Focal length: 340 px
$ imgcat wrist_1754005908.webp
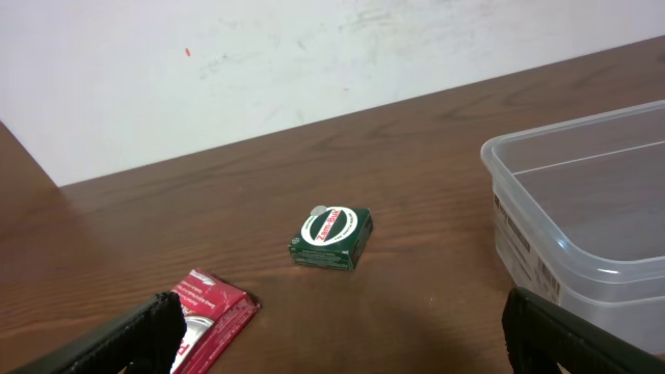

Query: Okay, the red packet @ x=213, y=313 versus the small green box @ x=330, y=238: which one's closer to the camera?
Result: red packet
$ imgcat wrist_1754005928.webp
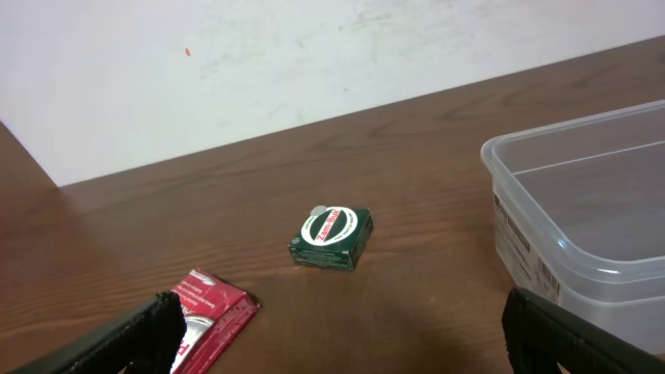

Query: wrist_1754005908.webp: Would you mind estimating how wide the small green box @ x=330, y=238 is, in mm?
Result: 67
